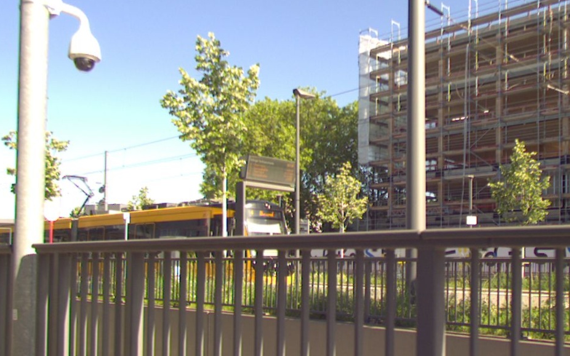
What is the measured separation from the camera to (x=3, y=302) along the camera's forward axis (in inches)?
164

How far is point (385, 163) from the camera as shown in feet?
176

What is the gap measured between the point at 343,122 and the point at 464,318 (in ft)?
213

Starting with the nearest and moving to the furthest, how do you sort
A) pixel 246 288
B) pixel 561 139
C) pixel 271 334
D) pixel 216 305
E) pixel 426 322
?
pixel 426 322 < pixel 271 334 < pixel 216 305 < pixel 246 288 < pixel 561 139

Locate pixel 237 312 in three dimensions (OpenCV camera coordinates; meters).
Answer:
(-0.91, 2.52, 11.80)

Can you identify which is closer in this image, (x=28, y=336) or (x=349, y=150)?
(x=28, y=336)

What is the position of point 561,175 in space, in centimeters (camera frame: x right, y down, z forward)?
(2026, -21, 4365)

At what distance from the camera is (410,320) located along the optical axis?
901 cm

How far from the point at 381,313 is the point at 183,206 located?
1576 cm

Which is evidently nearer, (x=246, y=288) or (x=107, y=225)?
(x=246, y=288)

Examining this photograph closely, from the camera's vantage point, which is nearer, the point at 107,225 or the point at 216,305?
the point at 216,305

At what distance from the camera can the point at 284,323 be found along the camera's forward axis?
1009 cm

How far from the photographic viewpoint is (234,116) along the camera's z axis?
14.3 meters

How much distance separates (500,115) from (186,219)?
32910mm

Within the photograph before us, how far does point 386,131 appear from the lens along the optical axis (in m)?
56.2

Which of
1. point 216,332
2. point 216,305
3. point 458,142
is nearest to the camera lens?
point 216,332

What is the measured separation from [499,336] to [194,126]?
8930mm

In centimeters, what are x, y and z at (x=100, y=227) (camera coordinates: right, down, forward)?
(-825, 222, 2836)

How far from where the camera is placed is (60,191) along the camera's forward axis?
21838 mm

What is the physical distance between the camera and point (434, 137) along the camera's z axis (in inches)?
2057

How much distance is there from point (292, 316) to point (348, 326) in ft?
5.81

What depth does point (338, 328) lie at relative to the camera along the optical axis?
9.21 m

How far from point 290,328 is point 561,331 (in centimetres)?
446
